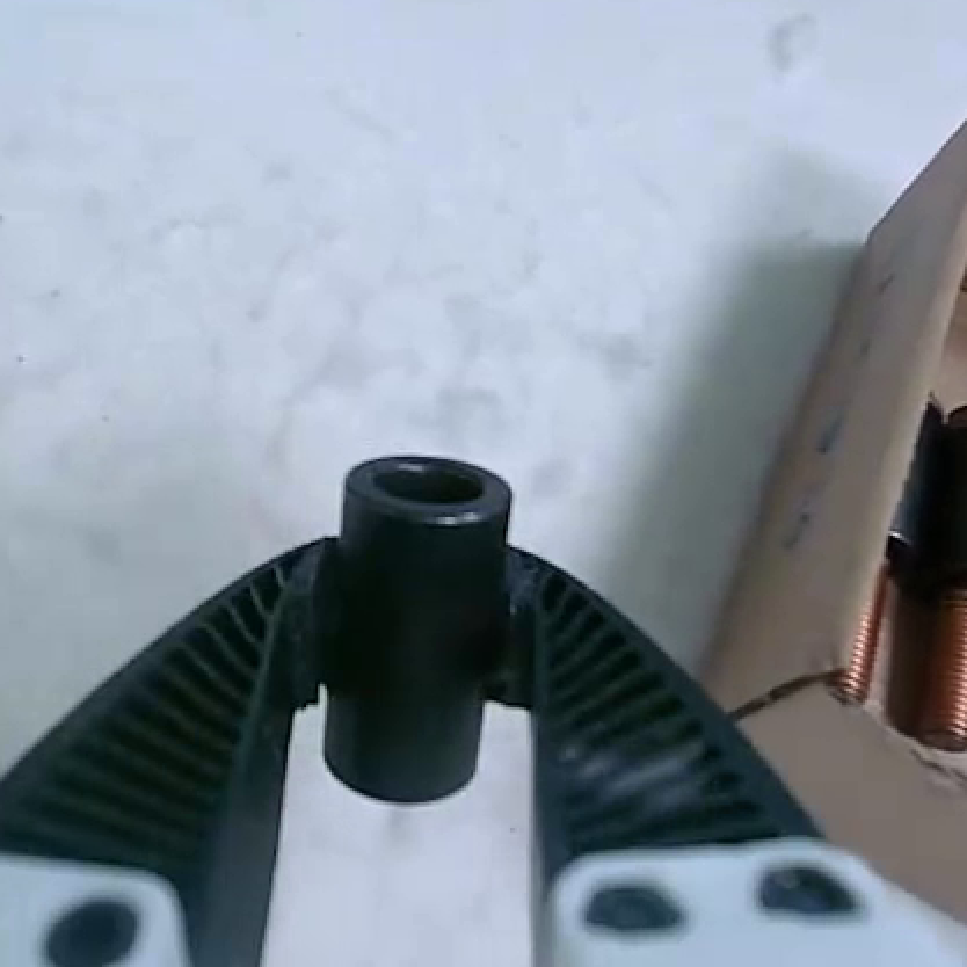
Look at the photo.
- the black sleeve longest dimension (inches): 1.6
- the black sleeve physical width (inches): 0.8
- the black sleeve camera depth (inches): 4.7
